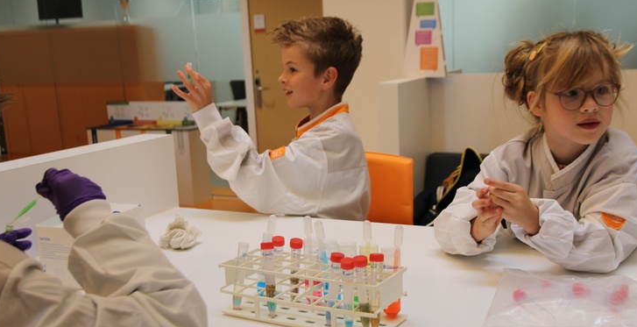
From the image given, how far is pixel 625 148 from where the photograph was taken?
1482mm

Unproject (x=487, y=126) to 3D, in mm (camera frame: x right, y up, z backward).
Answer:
(990, 215, -3792)

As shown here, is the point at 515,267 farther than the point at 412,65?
No

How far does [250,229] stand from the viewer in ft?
5.87

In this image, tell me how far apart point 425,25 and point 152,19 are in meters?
2.79

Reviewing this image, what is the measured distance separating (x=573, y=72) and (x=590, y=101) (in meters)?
0.07

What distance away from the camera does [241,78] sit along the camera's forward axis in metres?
5.30

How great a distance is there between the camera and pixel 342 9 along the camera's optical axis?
160 inches

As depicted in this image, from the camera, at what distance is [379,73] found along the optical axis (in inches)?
159

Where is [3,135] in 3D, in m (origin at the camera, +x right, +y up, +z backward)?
(-3.15, 0.28, -6.44)

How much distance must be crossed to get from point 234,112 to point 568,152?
13.4 feet

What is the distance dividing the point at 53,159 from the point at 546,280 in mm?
1279

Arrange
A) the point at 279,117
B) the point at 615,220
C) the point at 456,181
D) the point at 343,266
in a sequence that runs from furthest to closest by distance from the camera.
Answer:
the point at 279,117, the point at 456,181, the point at 615,220, the point at 343,266

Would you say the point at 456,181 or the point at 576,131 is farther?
the point at 456,181

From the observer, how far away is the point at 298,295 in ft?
3.97

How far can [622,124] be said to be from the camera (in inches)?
134

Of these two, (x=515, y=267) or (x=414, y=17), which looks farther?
(x=414, y=17)

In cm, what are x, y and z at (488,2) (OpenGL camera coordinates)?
(100, 95, -382)

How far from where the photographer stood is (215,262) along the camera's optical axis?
5.05 ft

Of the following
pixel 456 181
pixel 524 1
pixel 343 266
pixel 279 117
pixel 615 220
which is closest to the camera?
pixel 343 266

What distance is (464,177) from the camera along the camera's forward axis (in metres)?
2.90

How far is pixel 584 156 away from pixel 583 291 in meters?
0.42

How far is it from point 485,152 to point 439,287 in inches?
104
